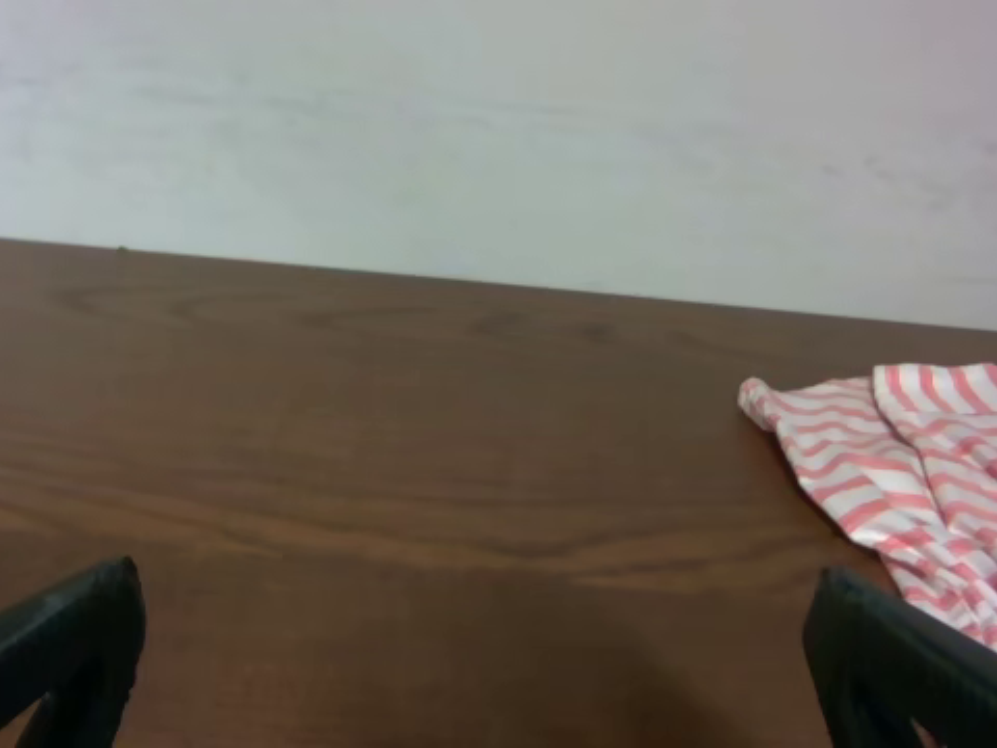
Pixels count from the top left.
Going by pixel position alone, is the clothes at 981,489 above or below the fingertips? above
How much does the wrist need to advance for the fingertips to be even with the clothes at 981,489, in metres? around 0.250 metres
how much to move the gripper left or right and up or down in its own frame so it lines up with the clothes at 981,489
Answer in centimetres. right: 28.8 centimetres, down: 14.9 centimetres
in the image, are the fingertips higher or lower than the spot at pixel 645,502 lower
